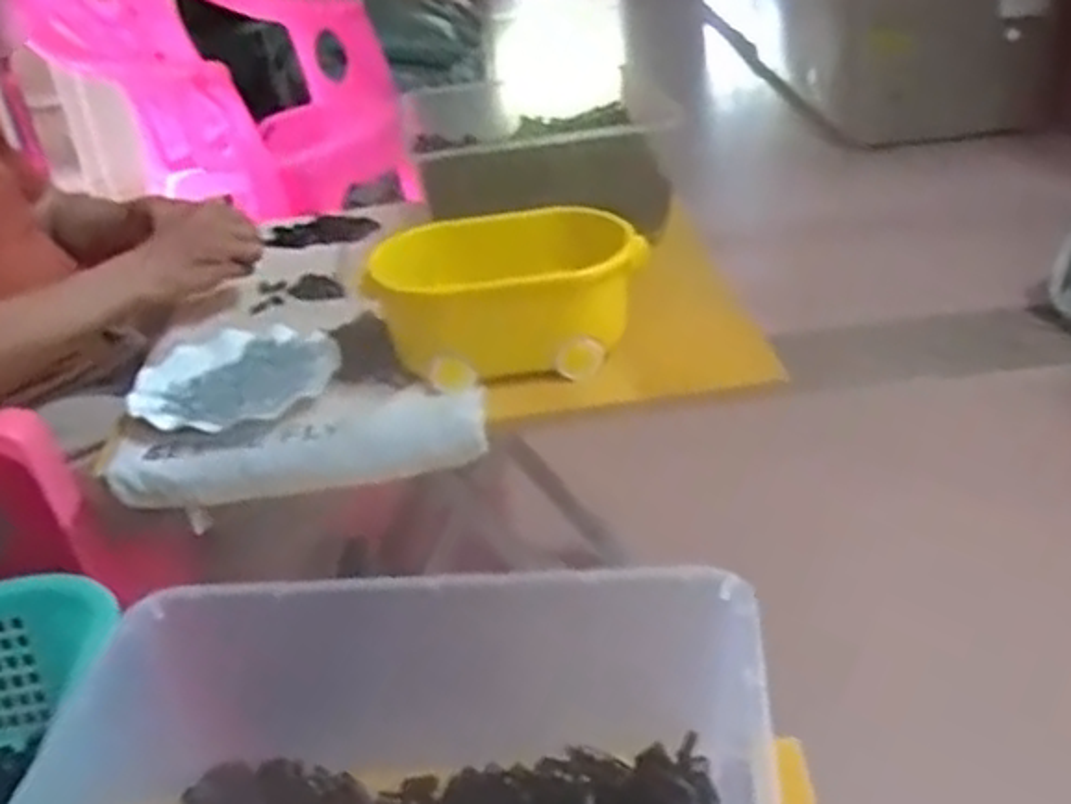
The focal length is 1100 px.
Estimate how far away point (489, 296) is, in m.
0.94
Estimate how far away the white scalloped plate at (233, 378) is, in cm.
101.3
